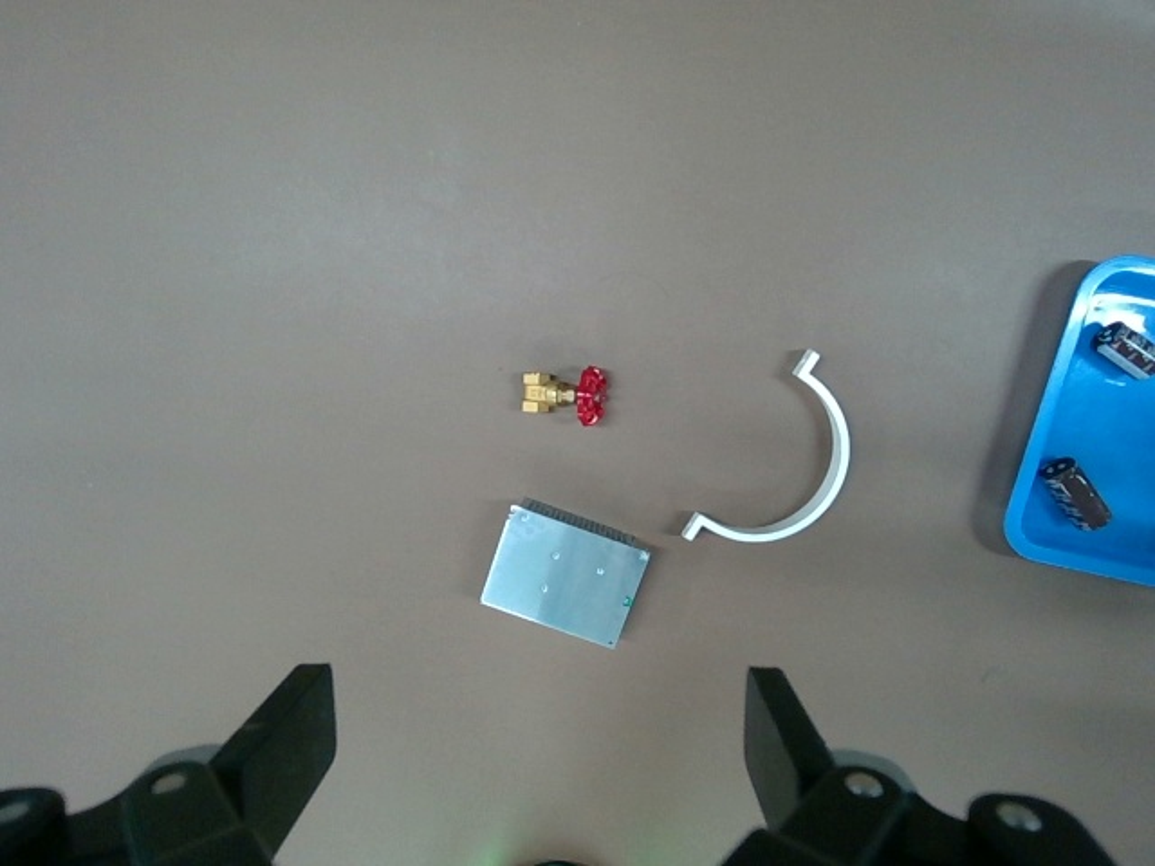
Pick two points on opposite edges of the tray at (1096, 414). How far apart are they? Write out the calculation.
Actual span ≈ 24.0 cm
Edges: (1079, 287), (1079, 569)
Span in the image = 569 - 287 = 282 px
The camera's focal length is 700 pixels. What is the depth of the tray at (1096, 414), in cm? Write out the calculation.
Depth = focal length · actual span / span in the image = 700 · 24.0 / 282 = 59.6 cm
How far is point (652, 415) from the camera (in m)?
0.635
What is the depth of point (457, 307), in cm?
63.0
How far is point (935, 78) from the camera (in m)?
0.572
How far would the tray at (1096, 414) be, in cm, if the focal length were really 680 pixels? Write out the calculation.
Depth = focal length · actual span / span in the image = 680 · 24.0 / 282 = 57.9 cm
